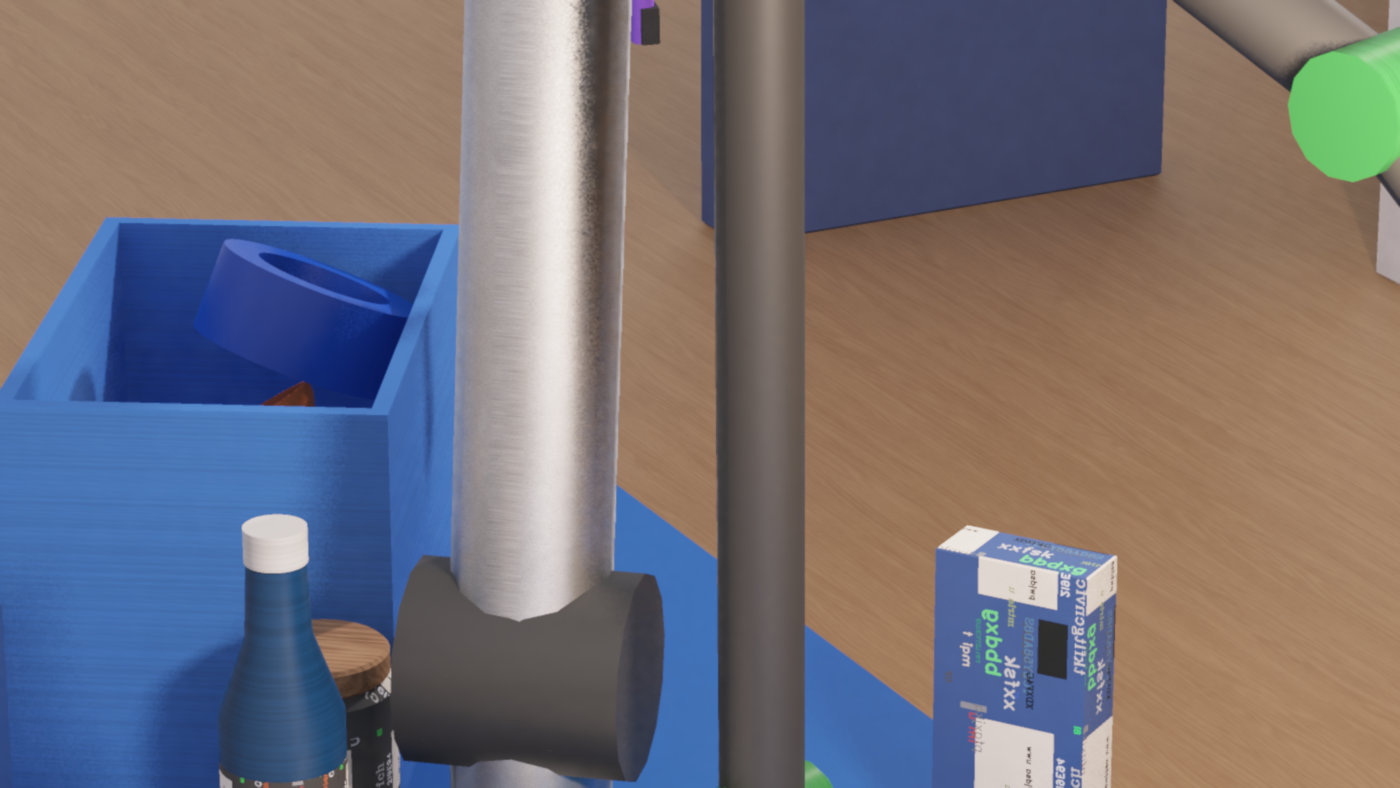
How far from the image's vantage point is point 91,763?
244.4cm

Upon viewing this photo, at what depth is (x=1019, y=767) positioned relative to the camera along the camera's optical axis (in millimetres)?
2350

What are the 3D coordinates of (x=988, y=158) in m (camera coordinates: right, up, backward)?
(0.347, 0.283, -5.727)

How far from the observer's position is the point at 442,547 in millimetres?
2593

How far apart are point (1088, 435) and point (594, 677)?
2825 millimetres

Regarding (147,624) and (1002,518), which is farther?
(1002,518)

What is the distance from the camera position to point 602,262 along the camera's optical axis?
2.226 meters

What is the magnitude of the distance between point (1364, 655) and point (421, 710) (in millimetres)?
2347

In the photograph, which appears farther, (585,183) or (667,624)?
(667,624)

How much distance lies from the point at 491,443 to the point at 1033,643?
293mm

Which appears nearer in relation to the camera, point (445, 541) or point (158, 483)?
point (158, 483)

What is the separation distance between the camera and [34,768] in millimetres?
2448

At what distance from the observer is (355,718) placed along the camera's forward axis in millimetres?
2334

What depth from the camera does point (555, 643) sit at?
7.343 feet

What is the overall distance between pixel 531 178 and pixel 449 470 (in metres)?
0.439

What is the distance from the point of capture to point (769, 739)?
2.170m

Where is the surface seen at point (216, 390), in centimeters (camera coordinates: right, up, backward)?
(-27.2, 0.2, -268.1)
